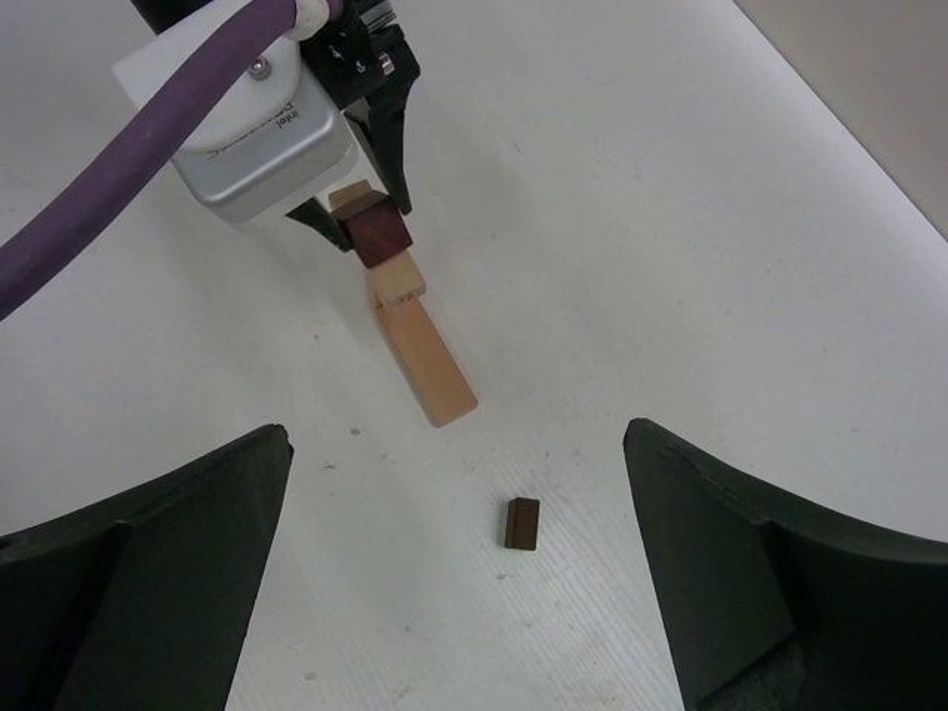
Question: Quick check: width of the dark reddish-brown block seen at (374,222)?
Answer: 2.9 centimetres

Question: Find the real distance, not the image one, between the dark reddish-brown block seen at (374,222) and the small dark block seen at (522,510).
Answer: 18.7 centimetres

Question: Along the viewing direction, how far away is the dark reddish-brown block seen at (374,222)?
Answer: 30.6 centimetres

